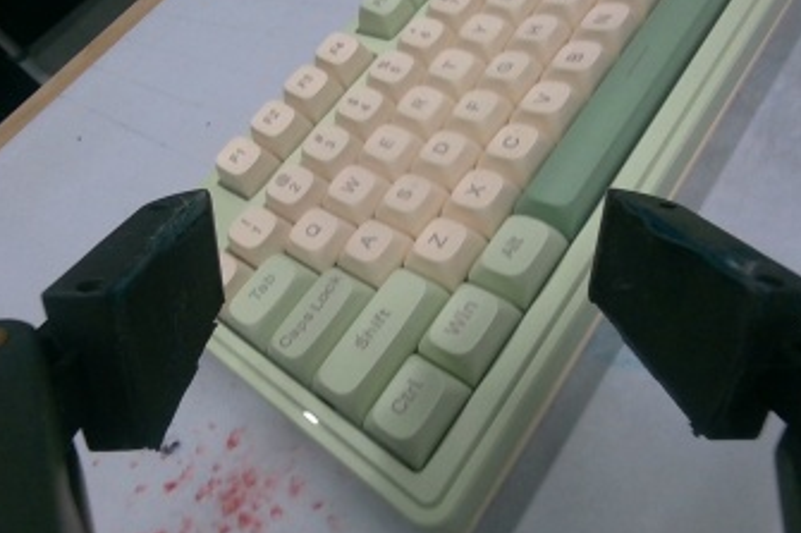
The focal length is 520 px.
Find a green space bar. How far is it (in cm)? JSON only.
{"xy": [560, 197], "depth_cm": 13.7}
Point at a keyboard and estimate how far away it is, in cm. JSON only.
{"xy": [515, 89], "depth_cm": 16.5}
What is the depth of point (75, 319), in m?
0.07
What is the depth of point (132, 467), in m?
0.17
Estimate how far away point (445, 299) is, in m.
0.14
